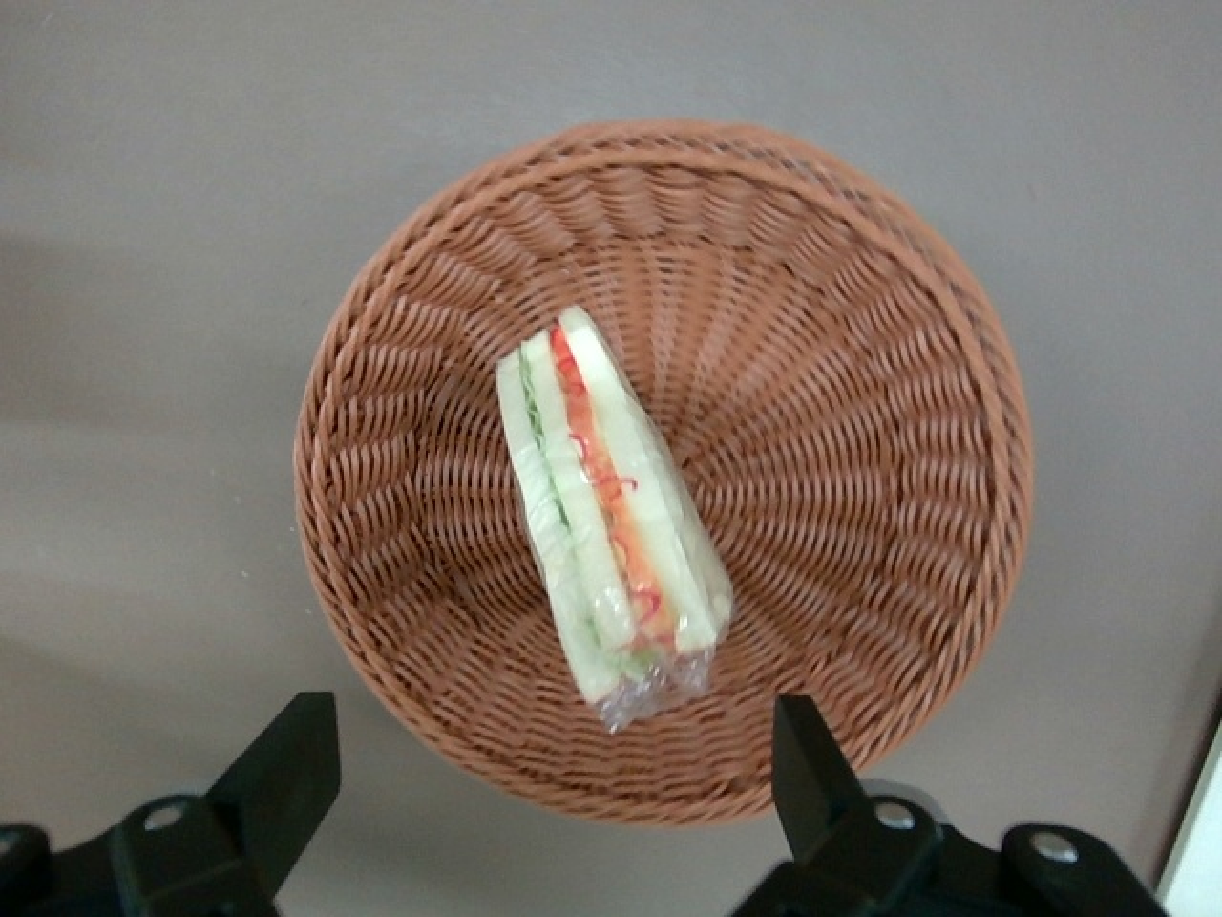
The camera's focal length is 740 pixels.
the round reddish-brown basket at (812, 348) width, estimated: 29cm
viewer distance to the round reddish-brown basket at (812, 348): 31cm
